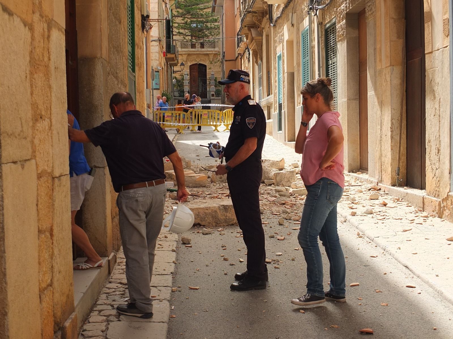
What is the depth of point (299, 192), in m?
9.40
